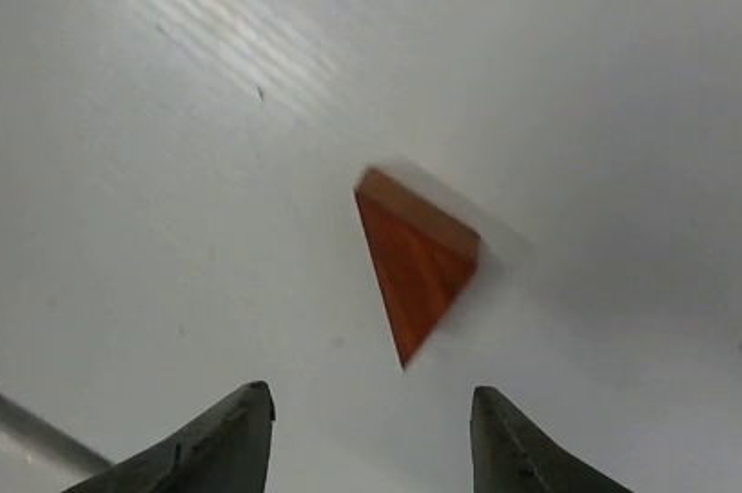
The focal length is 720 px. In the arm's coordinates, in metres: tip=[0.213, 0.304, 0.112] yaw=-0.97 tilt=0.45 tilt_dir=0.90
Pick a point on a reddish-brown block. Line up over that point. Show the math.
Reddish-brown block: pixel (425, 254)
Going straight down, the gripper lands at: (410, 280)
Offset right in the picture: about 0.005 m
Offset up in the picture: about 0.009 m
Picture right, in the arm's axes = (cos(yaw), sin(yaw)) = (cos(-0.97), sin(-0.97)) = (0.565, -0.825)
Picture up, in the arm's axes = (-sin(yaw), cos(yaw)) = (0.825, 0.565)
Move = offset right * picture right + offset up * picture up = 0.005 * (0.565, -0.825) + 0.009 * (0.825, 0.565) = (0.010, 0.001) m
Goal = tip + move = (0.213, 0.304) + (0.010, 0.001) = (0.223, 0.305) m
Distance to move = sqrt(0.010^2 + 0.001^2) = 0.010 m
Already lined up (within 0.02 m)? 0.010 < 0.02, so yes
